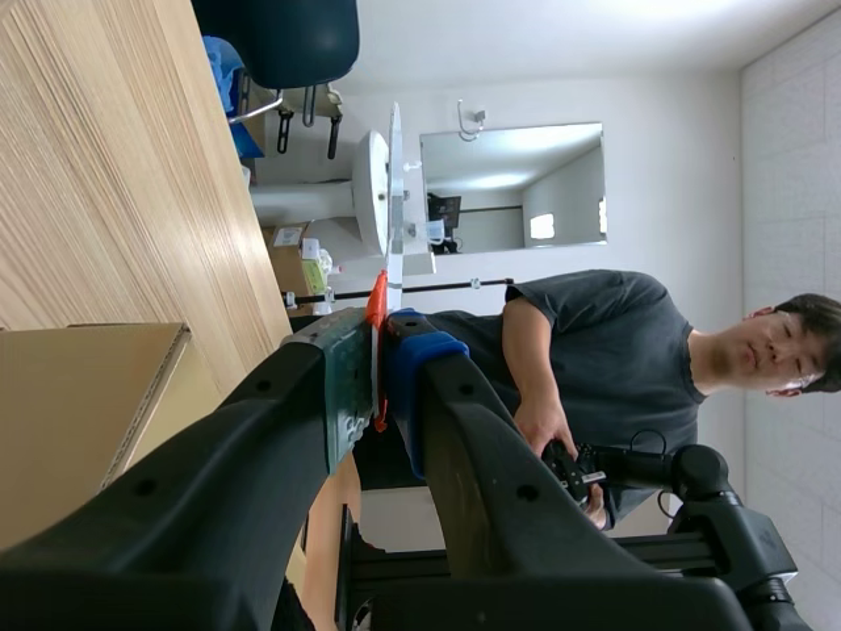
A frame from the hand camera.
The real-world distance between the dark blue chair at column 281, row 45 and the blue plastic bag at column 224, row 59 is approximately 79.5 cm.
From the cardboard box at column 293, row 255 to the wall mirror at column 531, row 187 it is 130.9 cm.
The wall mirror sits 266.1 cm from the camera.
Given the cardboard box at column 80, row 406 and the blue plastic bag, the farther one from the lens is the blue plastic bag.
